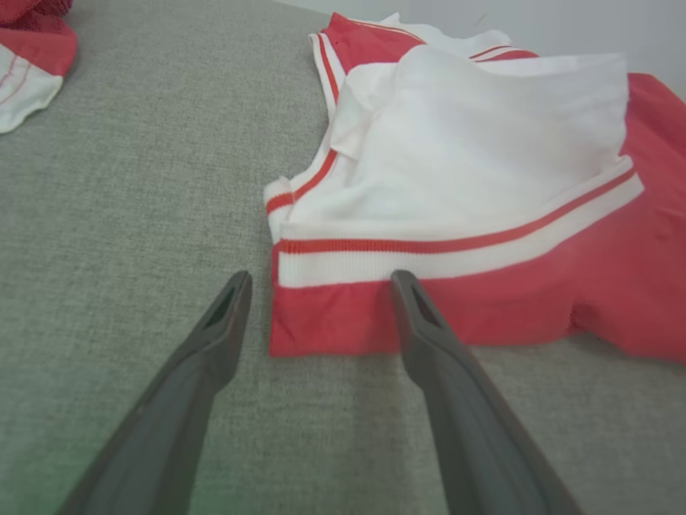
How far would I have to move to get from point (526, 242) to point (461, 297) in a straight line (cm)? Tell me briefly. -> Best guess: 3.8 centimetres.
Depth estimate for point (609, 331), please. [cm] Answer in a sentence. -> It's 13.1 centimetres away.
At what distance from the camera does point (526, 242) appear (cm)? Tell me briefly. -> Looks like 13.4 centimetres.
So how far away from us is point (114, 282) in this picture (cm)? Tell me briefly. -> Close to 10.1 centimetres.
